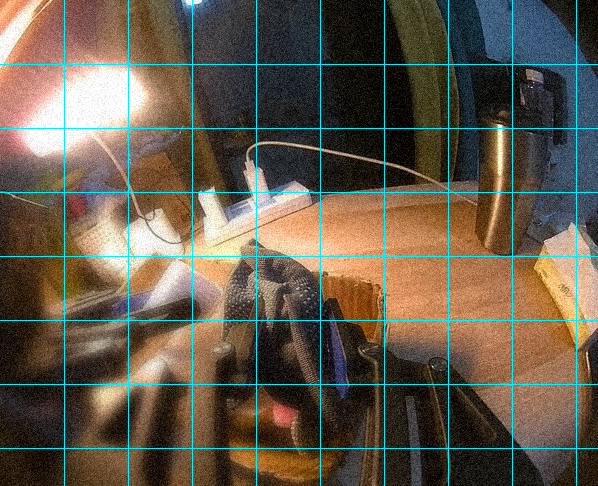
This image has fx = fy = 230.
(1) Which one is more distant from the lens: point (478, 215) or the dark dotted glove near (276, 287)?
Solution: point (478, 215)
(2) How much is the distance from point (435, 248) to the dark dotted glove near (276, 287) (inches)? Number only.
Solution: 8.6
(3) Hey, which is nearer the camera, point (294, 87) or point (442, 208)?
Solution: point (442, 208)
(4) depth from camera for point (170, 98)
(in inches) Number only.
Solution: 14.5
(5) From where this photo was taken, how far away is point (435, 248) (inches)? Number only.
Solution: 9.4
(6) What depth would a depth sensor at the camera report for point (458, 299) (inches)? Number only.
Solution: 7.0
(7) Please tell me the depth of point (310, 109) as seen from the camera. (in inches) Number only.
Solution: 24.8
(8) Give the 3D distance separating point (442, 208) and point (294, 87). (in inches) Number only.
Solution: 22.1
